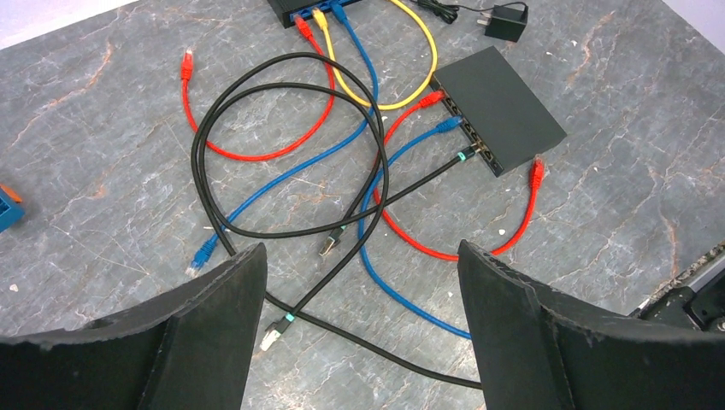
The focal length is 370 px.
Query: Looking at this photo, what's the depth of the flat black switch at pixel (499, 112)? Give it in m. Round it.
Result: 0.46 m
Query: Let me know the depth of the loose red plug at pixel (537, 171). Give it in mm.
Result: 448 mm
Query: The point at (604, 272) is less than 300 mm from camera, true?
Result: nope
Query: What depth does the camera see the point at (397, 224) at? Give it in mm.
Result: 431 mm
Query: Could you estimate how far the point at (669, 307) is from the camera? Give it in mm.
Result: 409 mm
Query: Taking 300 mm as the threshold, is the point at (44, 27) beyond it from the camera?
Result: yep
